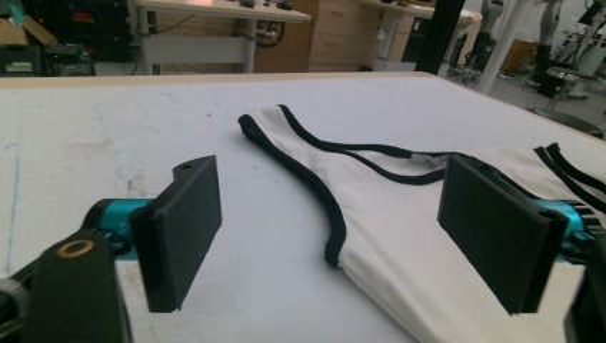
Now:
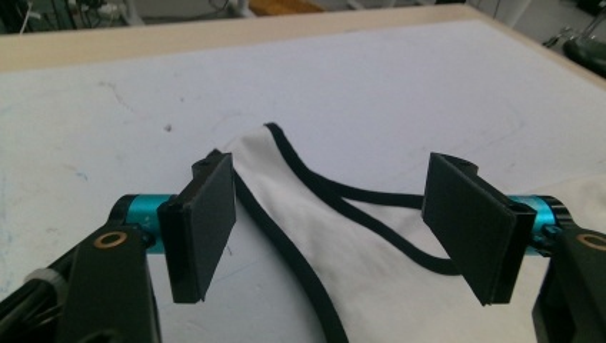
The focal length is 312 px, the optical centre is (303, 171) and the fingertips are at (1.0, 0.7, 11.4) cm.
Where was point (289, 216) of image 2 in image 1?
[294, 150]
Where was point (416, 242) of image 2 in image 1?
[382, 166]
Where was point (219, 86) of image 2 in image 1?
[242, 97]
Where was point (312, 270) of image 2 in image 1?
[310, 168]
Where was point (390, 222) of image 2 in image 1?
[364, 155]
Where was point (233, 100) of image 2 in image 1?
[253, 102]
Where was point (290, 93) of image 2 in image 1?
[293, 100]
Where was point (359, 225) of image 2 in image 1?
[341, 154]
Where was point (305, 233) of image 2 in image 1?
[305, 157]
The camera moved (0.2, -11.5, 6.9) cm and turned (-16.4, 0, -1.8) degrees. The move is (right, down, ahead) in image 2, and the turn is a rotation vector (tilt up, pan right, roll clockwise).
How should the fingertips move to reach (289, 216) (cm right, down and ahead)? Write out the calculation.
Match in image 1: (294, 150)
Lens distortion: small
Corrected for the turn = (294, 150) rotated by (16.4, 0, 1.8) degrees = (296, 56)
Shift in y = 56 - 216 = -160 px
Pixels from centre = 56 - 171 = -115 px
Depth = (focal length * move down - pixels from centre * move ahead) / shift = (312 * (-11.5) - (-115) * 6.9) / (-160) = (-3588 - (-793.5)) / (-160) = -2794.5 / (-160) = 17.5 cm
Right of the camera = (x - centre x) * depth / focal length = (289 - 303) * 17.5 / 312 = -0.8 cm
Down from the camera = (y - centre y) * depth / focal length = (216 - 171) * 17.5 / 312 = 2.5 cm
From the fingertips = (right, down, depth) - fingertips = (-0.8, 2.5, 17.5) - (1.0, 0.7, 11.4) = (-1.8, 1.8, 6.1) cm
Between the fingers? no
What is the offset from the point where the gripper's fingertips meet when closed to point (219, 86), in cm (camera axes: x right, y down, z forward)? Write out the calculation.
Match in image 1: (242, 97)
Lens distortion: small
Corrected for the turn = (242, 97) rotated by (16.4, 0, 1.8) degrees = (239, -10)
Shift in y = -10 - 86 = -96 px
Pixels from centre = -10 - 171 = -181 px
Depth = (focal length * move down - pixels from centre * move ahead) / shift = (312 * (-11.5) - (-181) * 6.9) / (-96) = (-3588 - (-1248.9)) / (-96) = -2339.1 / (-96) = 24.4 cm
Right of the camera = (x - centre x) * depth / focal length = (219 - 303) * 24.4 / 312 = -6.6 cm
Down from the camera = (y - centre y) * depth / focal length = (86 - 171) * 24.4 / 312 = -6.6 cm
From the fingertips = (right, down, depth) - fingertips = (-6.6, -6.6, 24.4) - (1.0, 0.7, 11.4) = (-7.6, -7.3, 13.0) cm
Between the fingers? no
